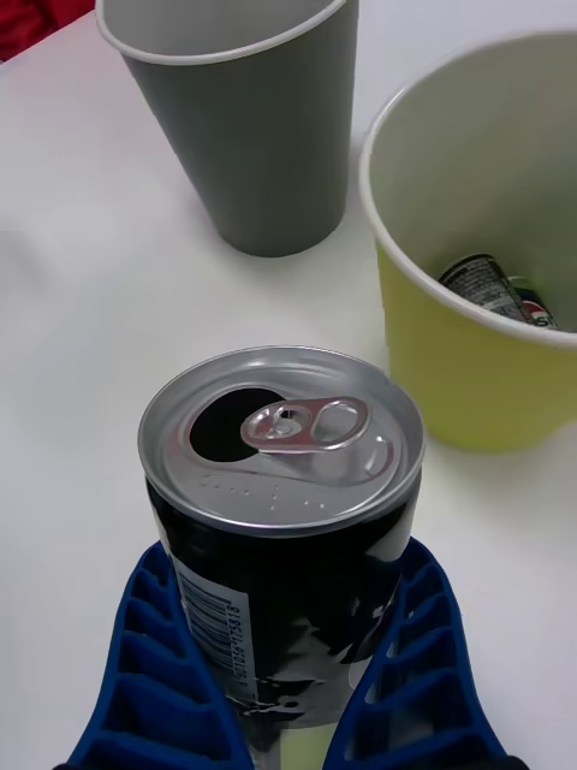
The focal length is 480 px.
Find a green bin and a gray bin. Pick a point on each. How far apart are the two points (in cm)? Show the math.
Green bin: pixel (481, 373), depth: about 24.5 cm
Gray bin: pixel (259, 144), depth: about 37.4 cm
Difference across the image: about 22.3 cm
Depth difference = 37.4 - 24.5 = 12.9 cm
Distance = sqrt(difference across the image^2 + depth difference^2) = sqrt(22.3^2 + 12.9^2) = 25.8 cm
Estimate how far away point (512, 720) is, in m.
0.314
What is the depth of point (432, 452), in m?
0.398
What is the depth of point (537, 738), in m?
0.308
